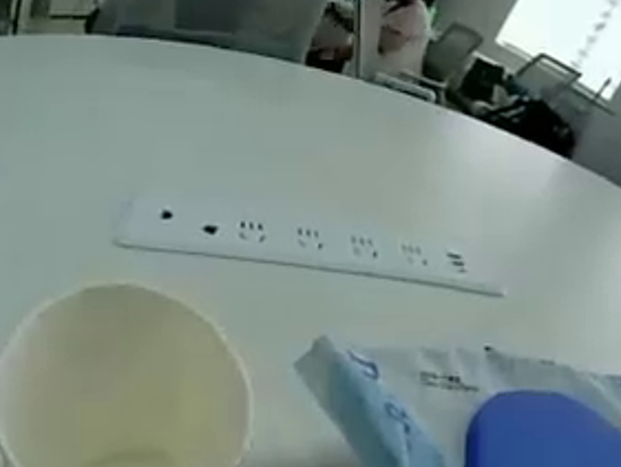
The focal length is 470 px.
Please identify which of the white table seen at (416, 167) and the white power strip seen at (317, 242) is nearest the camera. white power strip
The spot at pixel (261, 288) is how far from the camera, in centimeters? 27.4
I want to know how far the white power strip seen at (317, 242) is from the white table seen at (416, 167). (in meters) 0.199
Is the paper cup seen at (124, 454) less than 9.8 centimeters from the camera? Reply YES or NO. NO
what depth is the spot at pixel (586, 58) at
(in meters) 2.876
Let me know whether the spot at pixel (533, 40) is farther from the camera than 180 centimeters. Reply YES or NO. YES
